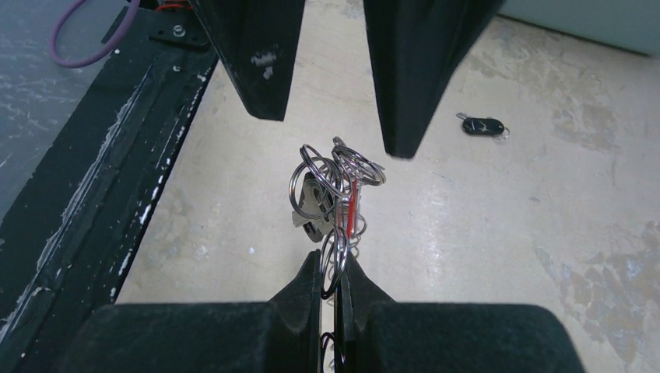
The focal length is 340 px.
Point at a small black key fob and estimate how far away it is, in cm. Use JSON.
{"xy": [477, 126], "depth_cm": 38.2}
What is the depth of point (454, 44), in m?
0.094
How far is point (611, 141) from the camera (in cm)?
39.9
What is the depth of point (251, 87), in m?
0.123
